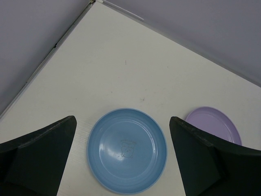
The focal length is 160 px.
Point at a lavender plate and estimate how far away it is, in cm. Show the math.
Position in the image: (214, 122)
Endpoints: (191, 111), (238, 132)
Apparent span = √((238 - 191)² + (132 - 111)²) = 51 px
True span ≈ 16.2 cm
Distance = focal length · true span / apparent span = 160 · 16.2 / 51 = 50.8 cm
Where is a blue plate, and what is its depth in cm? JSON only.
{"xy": [127, 150], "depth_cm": 39.5}
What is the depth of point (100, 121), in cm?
39.0
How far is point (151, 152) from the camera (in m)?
0.41
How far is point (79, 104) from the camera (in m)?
0.42
